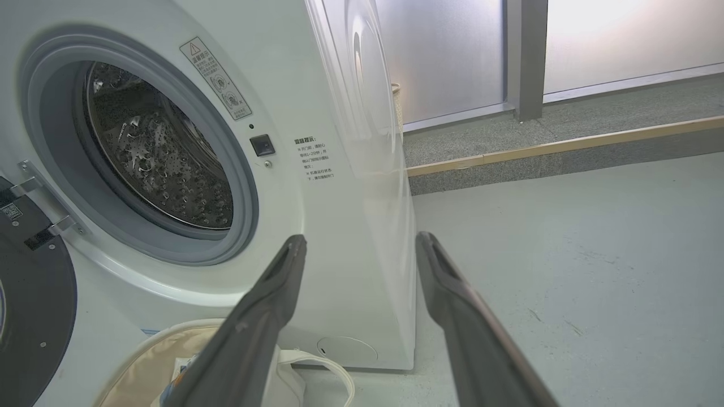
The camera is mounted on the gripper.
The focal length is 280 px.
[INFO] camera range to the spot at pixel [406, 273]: 0.521 metres
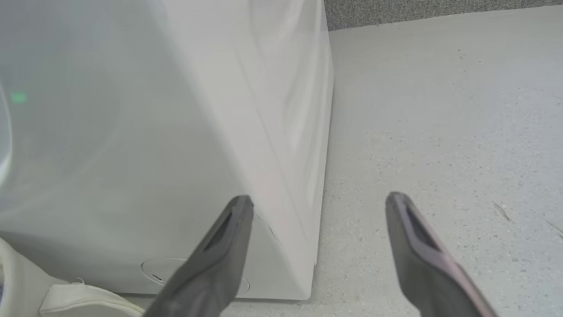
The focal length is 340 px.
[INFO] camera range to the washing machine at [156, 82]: 0.156 metres
